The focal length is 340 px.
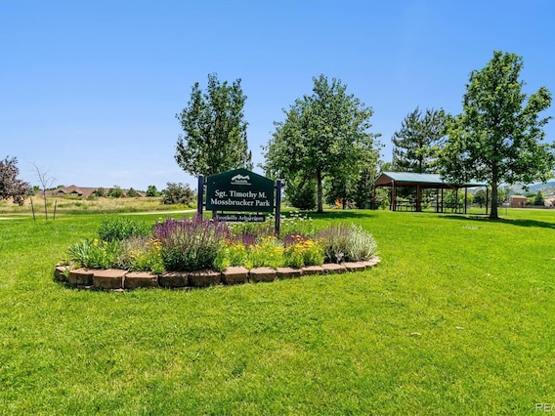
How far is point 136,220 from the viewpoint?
7.62 meters

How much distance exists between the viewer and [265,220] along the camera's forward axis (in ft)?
25.1

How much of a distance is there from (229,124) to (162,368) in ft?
70.1

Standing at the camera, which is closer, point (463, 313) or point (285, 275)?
point (463, 313)

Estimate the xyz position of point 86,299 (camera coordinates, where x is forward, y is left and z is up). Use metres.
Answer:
(4.40, 2.46, -1.18)

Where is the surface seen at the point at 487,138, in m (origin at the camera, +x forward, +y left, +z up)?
(18.29, -11.61, 3.87)

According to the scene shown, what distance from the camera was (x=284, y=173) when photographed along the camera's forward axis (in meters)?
19.4

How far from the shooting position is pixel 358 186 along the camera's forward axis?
3311 centimetres

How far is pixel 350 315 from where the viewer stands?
405cm

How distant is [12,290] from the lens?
476 cm

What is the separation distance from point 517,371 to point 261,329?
8.01 feet

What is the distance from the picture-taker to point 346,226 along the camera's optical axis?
715 centimetres

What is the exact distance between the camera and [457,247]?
8.47m

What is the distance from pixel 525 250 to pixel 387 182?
62.1 ft

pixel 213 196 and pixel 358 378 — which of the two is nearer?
pixel 358 378

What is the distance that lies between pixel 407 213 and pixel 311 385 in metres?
20.4

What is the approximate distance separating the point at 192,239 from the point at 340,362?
2.91 metres

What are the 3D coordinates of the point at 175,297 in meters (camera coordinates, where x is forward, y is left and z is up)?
(4.44, 1.34, -1.17)

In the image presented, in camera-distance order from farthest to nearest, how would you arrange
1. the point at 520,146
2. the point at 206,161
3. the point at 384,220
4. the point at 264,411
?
the point at 206,161
the point at 520,146
the point at 384,220
the point at 264,411

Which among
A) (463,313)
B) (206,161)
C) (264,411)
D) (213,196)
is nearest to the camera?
(264,411)

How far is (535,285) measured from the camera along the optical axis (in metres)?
5.44

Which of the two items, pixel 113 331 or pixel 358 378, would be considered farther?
pixel 113 331

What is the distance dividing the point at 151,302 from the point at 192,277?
683 millimetres
